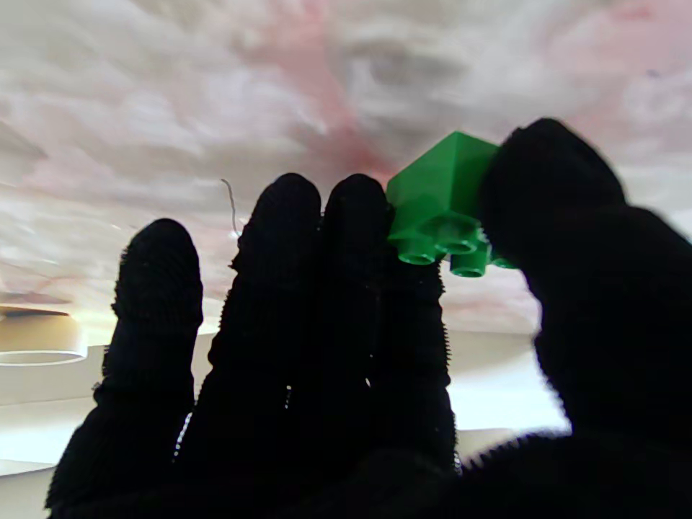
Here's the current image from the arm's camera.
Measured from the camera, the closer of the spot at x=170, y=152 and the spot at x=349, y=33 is the spot at x=349, y=33.
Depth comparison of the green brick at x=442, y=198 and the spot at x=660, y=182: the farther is the spot at x=660, y=182.
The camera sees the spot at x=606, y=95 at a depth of 12 cm.
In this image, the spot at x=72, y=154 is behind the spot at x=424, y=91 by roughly 3 cm.
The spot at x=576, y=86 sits 11 cm from the camera.
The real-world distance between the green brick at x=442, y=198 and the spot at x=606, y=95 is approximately 6 cm.
